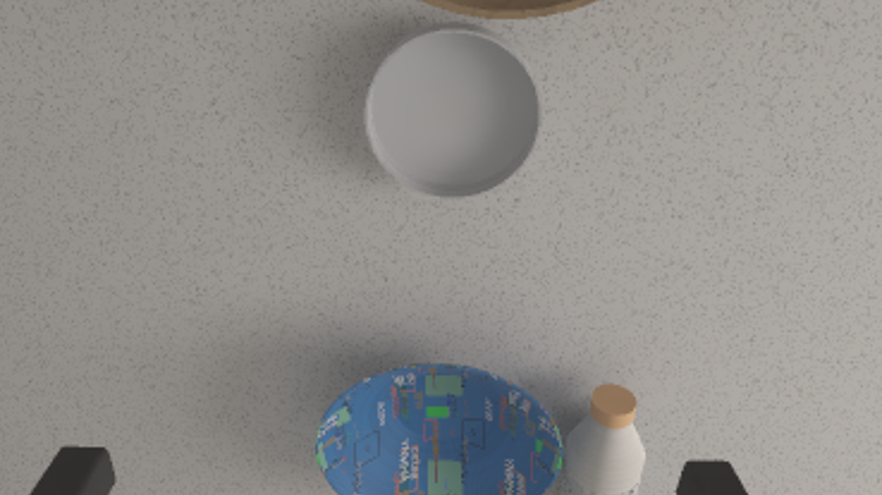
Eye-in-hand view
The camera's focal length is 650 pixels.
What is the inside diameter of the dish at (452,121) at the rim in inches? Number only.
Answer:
3.6
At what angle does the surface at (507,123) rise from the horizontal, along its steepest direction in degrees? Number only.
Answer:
0
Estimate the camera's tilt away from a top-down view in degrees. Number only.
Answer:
32
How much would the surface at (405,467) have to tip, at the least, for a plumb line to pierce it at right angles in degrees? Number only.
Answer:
41
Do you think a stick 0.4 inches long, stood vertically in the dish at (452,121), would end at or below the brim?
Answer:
yes
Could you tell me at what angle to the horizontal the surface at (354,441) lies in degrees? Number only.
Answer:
43
